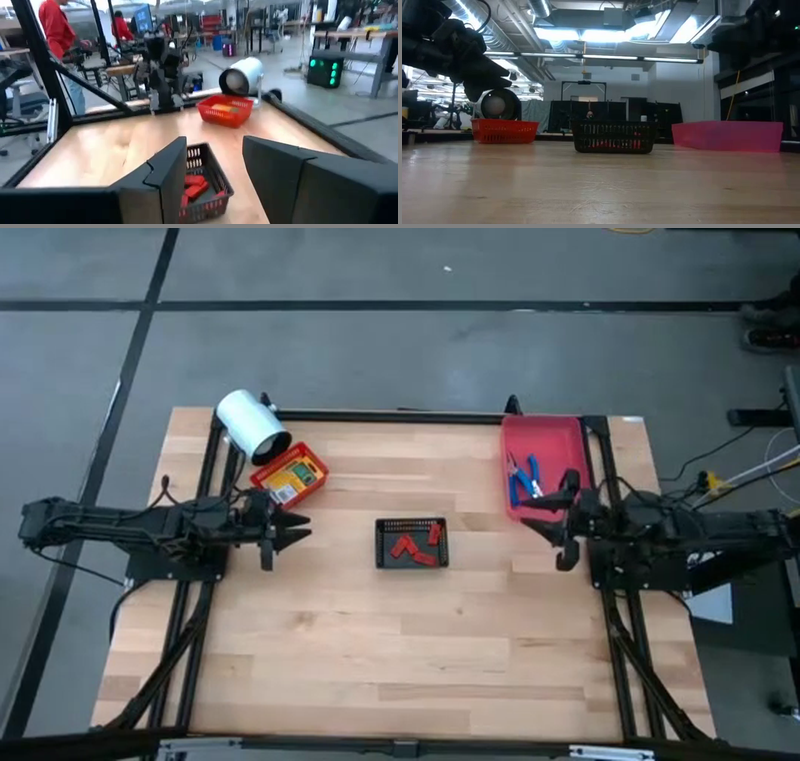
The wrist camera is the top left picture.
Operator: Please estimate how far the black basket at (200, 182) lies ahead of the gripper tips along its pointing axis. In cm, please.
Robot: approximately 20.9cm
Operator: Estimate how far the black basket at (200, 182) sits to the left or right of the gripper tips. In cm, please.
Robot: 0.6cm to the left
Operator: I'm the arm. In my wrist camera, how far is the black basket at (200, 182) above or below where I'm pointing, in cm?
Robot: 20.0cm down
